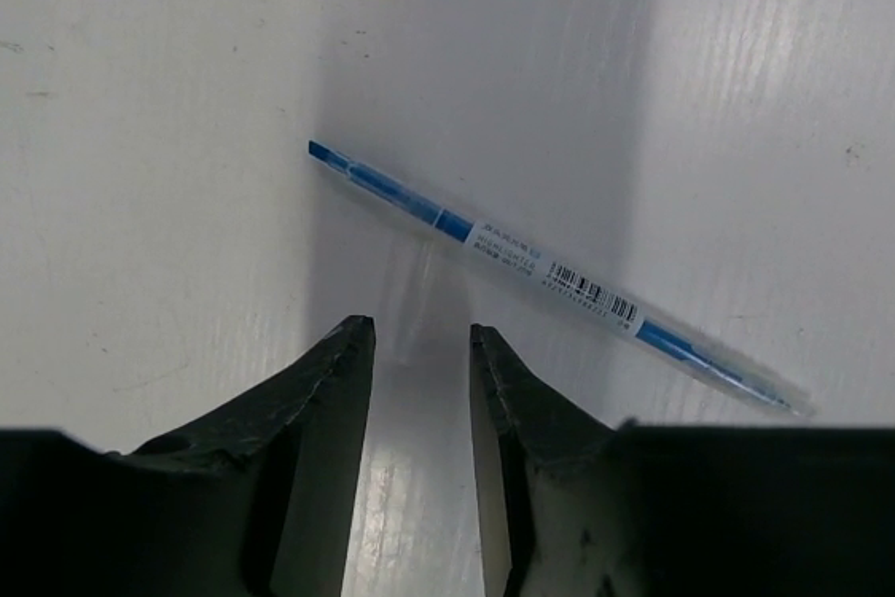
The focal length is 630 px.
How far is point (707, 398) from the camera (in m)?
0.164
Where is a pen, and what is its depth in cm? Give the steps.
Pixel: (709, 362)
Edges: (309, 145), (806, 415)
Size in pixels = sqrt((806 - 309)**2 + (415 - 145)**2) = 566 px
Real size ~ 14.7 cm
Depth = focal length * real size / size in pixels = 630 * 14.7 / 566 = 16.4 cm
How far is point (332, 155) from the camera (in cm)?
15.4
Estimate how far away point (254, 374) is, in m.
0.165
